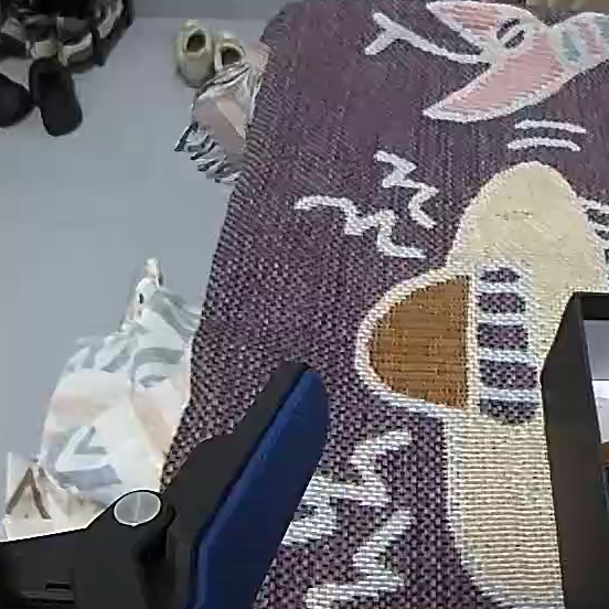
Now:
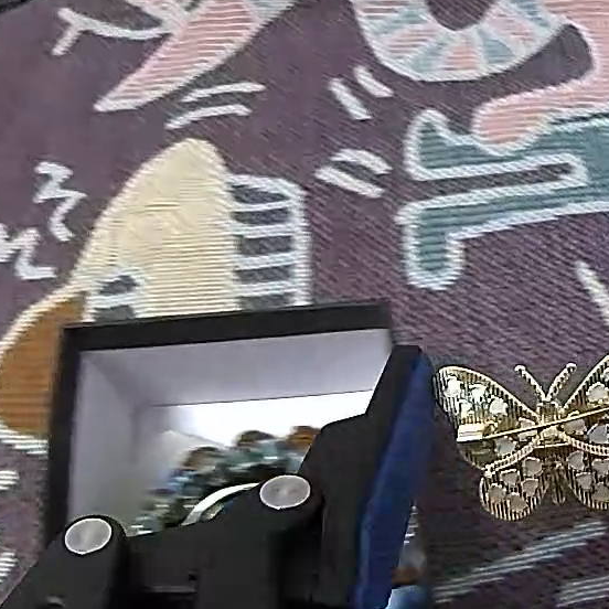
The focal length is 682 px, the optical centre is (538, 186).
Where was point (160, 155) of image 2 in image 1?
[508, 169]
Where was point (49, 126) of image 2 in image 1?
[378, 120]
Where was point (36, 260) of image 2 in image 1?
[398, 240]
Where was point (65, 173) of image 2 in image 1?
[409, 166]
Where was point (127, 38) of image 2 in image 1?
[445, 57]
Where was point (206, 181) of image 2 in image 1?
[563, 200]
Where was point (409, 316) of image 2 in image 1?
out of view
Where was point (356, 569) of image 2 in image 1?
on the gripper
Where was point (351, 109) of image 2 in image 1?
out of view
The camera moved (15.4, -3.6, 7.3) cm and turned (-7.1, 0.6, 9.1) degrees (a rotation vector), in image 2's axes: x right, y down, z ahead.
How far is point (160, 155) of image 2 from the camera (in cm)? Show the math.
In image 1: (508, 169)
Lens distortion: too large to triangulate
Estimated depth ≈ 28.6 cm
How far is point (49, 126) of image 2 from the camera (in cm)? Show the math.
In image 1: (378, 120)
Lens distortion: too large to triangulate
Estimated depth ≈ 28.6 cm
